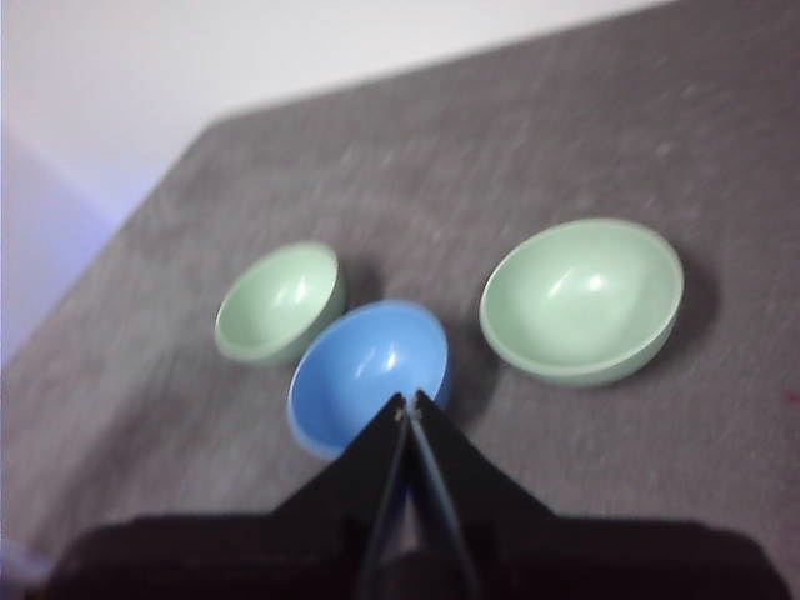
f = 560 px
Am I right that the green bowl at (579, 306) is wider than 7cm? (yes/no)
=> yes
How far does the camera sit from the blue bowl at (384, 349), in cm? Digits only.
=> 49.3
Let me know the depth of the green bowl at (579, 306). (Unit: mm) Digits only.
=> 434
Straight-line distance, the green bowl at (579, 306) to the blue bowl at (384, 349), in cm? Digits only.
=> 16.8
